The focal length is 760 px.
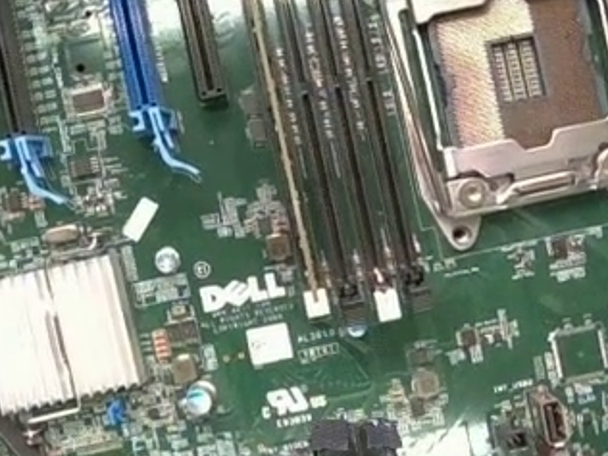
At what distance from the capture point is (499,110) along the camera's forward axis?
23.8 centimetres

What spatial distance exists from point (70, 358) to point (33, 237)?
1.61 inches

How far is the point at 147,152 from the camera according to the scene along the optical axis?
0.791ft

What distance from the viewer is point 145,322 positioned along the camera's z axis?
0.24 meters

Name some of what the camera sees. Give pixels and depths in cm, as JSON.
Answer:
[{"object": "green motherboard", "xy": [466, 320], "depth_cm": 24.3}, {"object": "socket", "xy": [518, 70], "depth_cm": 23.9}]

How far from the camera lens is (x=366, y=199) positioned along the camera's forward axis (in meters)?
0.24

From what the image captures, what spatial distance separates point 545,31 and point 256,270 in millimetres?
119

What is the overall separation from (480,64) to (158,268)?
0.12 m

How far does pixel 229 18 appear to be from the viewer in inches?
9.44

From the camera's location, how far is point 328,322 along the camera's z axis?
0.795 ft

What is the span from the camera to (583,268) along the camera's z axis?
24.3 cm

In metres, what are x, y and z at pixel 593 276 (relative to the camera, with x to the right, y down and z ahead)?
(0.093, 0.015, 0.243)

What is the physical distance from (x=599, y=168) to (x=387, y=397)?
0.323ft

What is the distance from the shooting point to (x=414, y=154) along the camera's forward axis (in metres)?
0.24

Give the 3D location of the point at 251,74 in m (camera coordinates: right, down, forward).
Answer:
(-0.017, -0.049, 0.240)
